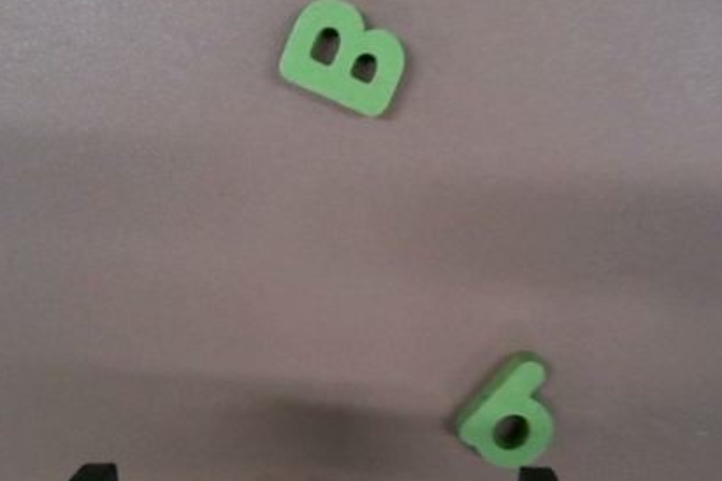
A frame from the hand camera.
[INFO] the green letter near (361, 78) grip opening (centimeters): 2.2
